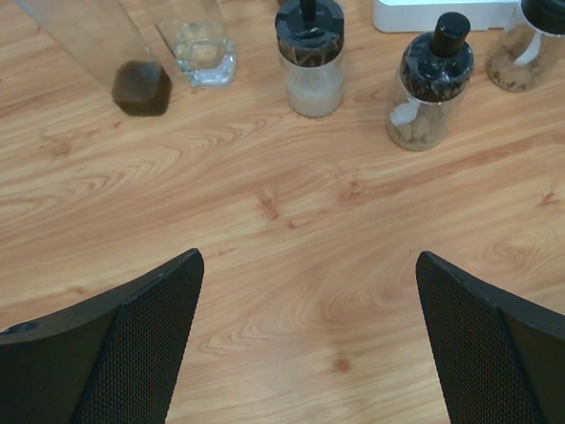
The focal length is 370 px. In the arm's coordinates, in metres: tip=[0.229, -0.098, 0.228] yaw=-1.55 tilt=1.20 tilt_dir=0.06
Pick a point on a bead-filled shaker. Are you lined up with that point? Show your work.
Bead-filled shaker: pixel (435, 69)
Going straight down, the gripper lands at: (329, 308)
Error right in the image ≈ 0.091 m
Error up in the image ≈ 0.175 m
Image right, in the arm's axes = (cos(yaw), sin(yaw)) = (cos(-1.55), sin(-1.55)) = (0.021, -1.000)
Image up, in the arm's axes = (-sin(yaw), cos(yaw)) = (1.000, 0.021)
Move = error right × image right + error up × image up = 0.091 × (0.021, -1.000) + 0.175 × (1.000, 0.021) = (0.177, -0.087) m
Target = tip + move = (0.229, -0.098) + (0.177, -0.087) = (0.406, -0.185) m
Length of the move = √(0.177² + (-0.087)²) = 0.197 m
Lined up (within 0.02 m)? 0.197 ≥ 0.02, so no
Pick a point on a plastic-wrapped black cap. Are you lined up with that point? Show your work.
Plastic-wrapped black cap: pixel (310, 21)
Going straight down, the gripper lands at: (329, 308)
Error right in the image ≈ -0.010 m
Error up in the image ≈ 0.228 m
Image right, in the arm's axes = (cos(yaw), sin(yaw)) = (cos(-1.55), sin(-1.55)) = (0.021, -1.000)
Image up, in the arm's axes = (-sin(yaw), cos(yaw)) = (1.000, 0.021)
Move = error right × image right + error up × image up = -0.010 × (0.021, -1.000) + 0.228 × (1.000, 0.021) = (0.228, 0.015) m
Target = tip + move = (0.229, -0.098) + (0.228, 0.015) = (0.457, -0.083) m
Length of the move = √(0.228² + 0.015²) = 0.228 m
Lined up (within 0.02 m)? 0.228 ≥ 0.02, so no
